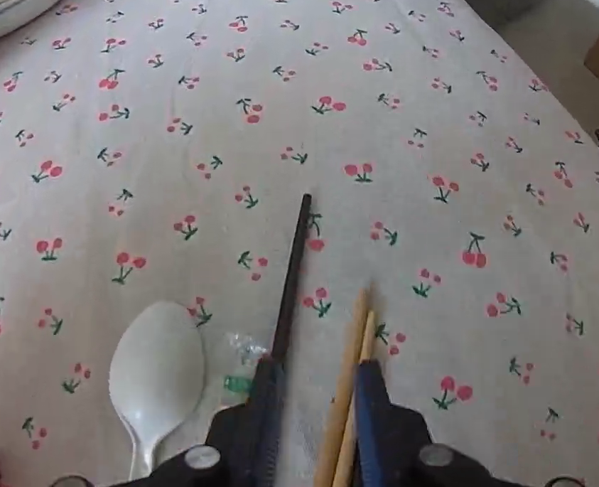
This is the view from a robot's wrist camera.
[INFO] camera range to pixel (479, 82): 0.241 meters
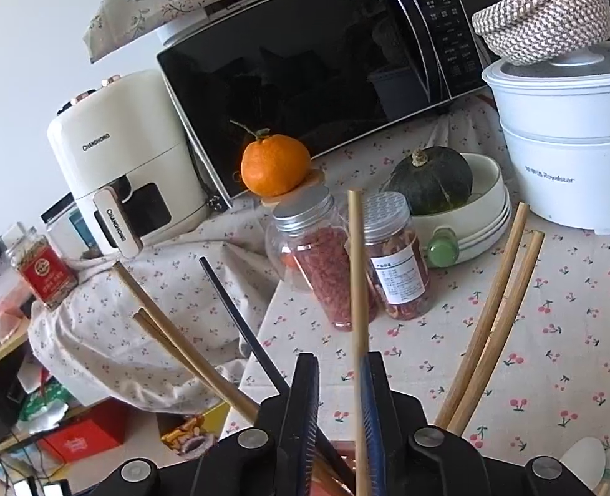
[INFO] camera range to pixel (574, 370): 0.236 meters
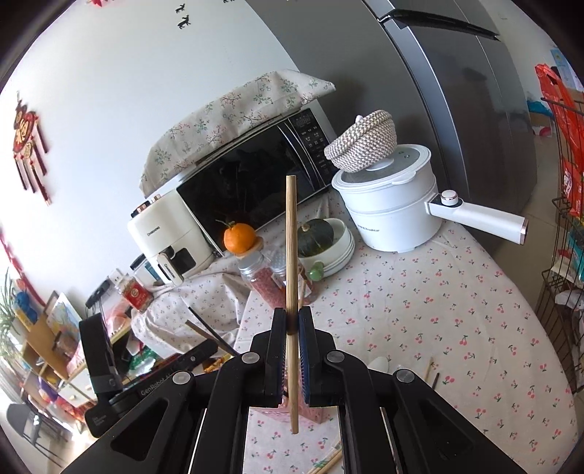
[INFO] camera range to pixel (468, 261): 0.334 meters
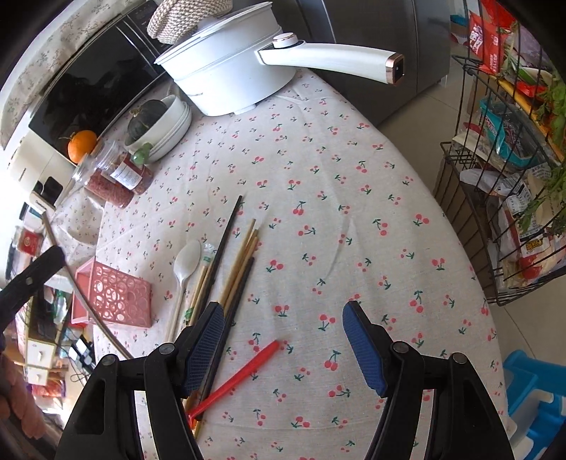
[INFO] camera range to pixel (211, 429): 0.165 meters
